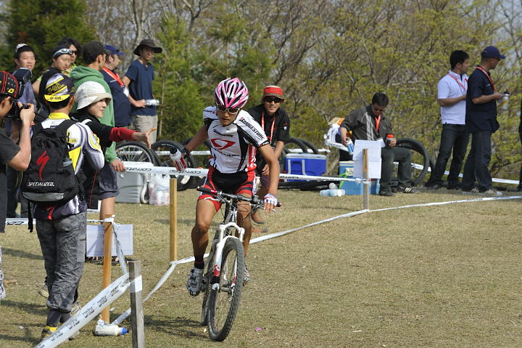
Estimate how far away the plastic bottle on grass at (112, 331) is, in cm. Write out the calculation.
Edges: (93, 332), (128, 330)
Real size ≈ 25.4 cm
Size in the image = √((128 - 93)² + (332 - 330)²) = 35 px
Focal length ≈ 1530 px
Distance from the camera = focal length · real size / size in the image = 1530 · 25.4 / 35 = 1110.3 cm
